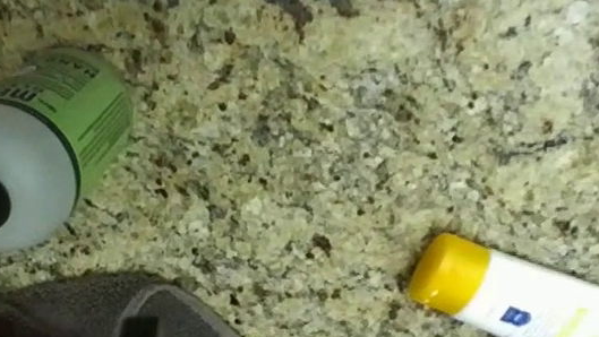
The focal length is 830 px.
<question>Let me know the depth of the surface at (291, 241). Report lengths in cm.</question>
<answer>47.4 cm.</answer>
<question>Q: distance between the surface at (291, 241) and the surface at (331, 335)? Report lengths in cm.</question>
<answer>6.7 cm.</answer>
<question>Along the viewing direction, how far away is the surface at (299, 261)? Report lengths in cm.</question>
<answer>47.8 cm.</answer>
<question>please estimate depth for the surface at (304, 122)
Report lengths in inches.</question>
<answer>17.6 in.</answer>
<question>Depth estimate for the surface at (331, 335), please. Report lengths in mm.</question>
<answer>496 mm.</answer>
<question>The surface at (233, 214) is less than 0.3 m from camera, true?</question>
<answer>No.</answer>
